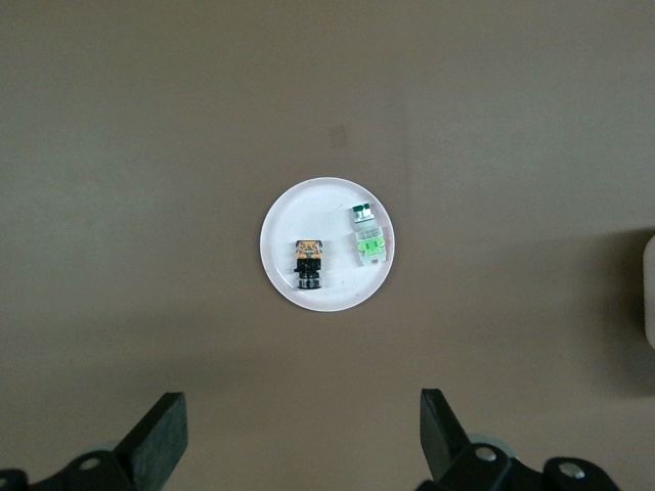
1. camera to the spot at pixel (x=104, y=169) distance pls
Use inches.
21.2 in.
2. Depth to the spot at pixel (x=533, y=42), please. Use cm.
55.7 cm.
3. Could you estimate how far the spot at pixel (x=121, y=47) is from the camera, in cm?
53.2 cm.
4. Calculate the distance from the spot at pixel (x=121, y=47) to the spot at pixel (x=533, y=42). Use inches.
22.5 in.
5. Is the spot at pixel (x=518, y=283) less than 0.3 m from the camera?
No.
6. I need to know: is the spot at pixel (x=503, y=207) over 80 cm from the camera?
No.
